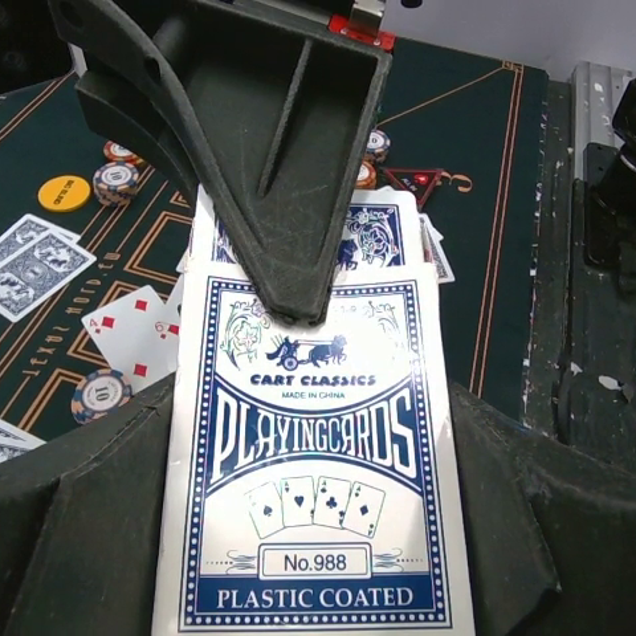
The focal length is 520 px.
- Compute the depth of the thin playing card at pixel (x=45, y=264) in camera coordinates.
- 45.4 cm.
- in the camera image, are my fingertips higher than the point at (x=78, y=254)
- No.
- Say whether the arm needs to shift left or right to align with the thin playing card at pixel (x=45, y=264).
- Left.
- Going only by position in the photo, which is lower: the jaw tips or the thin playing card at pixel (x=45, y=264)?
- The jaw tips.
